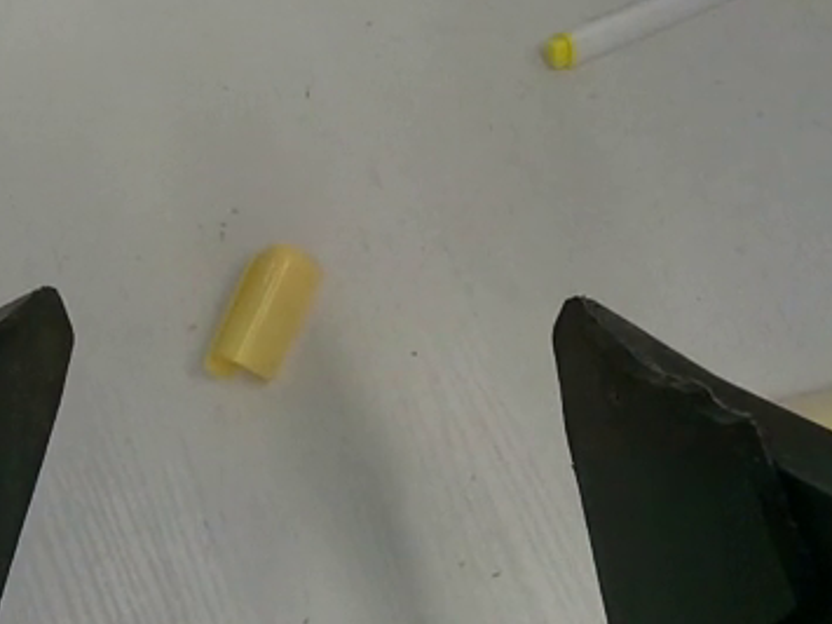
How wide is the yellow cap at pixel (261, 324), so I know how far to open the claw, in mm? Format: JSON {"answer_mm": 22}
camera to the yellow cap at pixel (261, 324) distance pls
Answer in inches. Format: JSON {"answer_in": 11.0}
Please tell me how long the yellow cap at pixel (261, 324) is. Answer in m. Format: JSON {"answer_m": 0.041}
